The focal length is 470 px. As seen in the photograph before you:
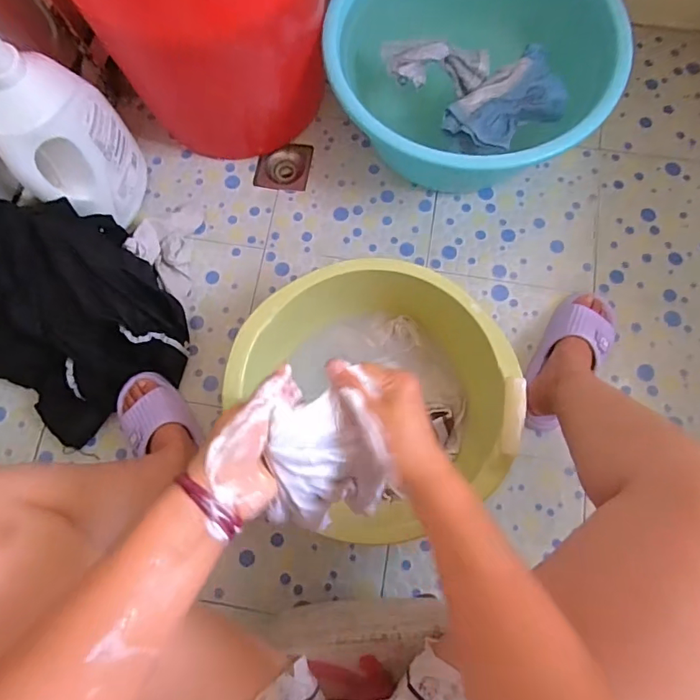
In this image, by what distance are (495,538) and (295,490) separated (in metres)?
0.153

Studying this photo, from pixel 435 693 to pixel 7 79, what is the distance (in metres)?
0.858

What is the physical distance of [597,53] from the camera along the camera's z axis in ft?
2.328

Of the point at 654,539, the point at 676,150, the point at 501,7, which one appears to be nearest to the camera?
the point at 654,539

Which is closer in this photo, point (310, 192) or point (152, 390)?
point (152, 390)

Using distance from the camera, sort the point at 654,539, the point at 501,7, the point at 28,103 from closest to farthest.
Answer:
1. the point at 654,539
2. the point at 28,103
3. the point at 501,7

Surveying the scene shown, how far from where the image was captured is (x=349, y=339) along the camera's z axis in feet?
2.468

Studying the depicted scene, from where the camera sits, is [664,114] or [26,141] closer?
[26,141]

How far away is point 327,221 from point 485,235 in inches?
11.33

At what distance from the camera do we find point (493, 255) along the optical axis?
0.846 metres

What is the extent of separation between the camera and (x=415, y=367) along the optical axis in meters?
0.786

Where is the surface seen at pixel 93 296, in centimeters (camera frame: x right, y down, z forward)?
(-39.3, -8.2, 72.6)

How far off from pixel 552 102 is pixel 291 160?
464 millimetres

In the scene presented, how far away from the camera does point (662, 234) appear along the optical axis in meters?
0.846

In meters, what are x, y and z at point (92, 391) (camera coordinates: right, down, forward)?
(-0.414, 0.067, 0.762)

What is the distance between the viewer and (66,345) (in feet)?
2.367

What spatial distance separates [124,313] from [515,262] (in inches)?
26.18

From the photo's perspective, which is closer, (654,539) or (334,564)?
(654,539)

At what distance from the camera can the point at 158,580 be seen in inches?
11.64

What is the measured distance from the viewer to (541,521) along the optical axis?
75.3 centimetres

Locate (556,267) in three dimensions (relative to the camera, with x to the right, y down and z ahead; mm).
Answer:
(368, -148, 844)

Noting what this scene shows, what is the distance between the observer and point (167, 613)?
29.6 centimetres

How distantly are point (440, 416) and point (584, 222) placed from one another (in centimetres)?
45.6
